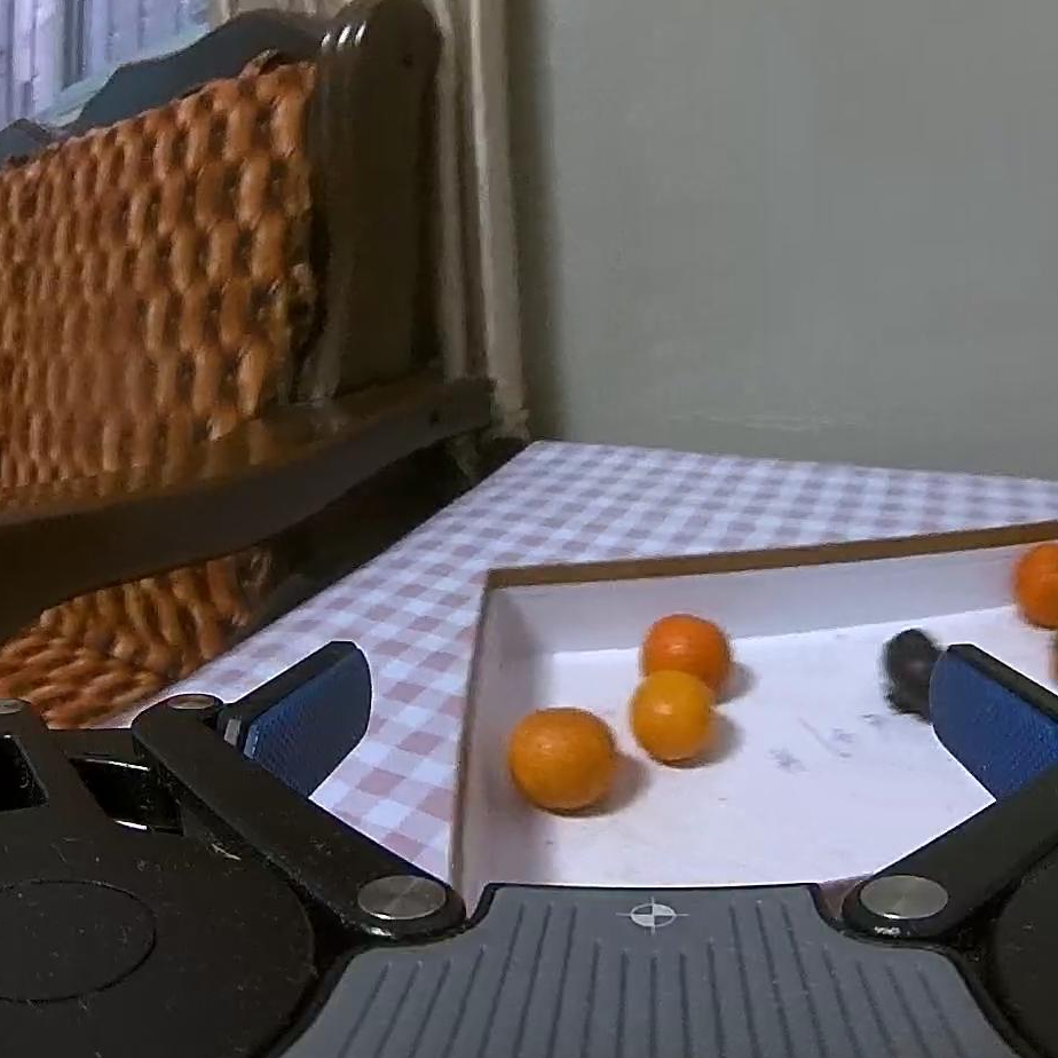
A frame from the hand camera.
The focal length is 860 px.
Question: How far should the jaws open to grab the orange at (561, 751) in centimeters? A rough figure will do.
Answer: 4 cm.

Question: I'd like the distance from the camera to the orange at (561, 751). Use centimeters. A rough figure will do.
Answer: 27 cm.

Question: In the actual world, the orange at (561, 751) is how far from the white tray at (815, 782) in centimeters? A rough figure will do.
Answer: 10 cm.

Question: Depth of the white tray from the viewer in centimeters? A rough figure will do.
Answer: 30 cm.

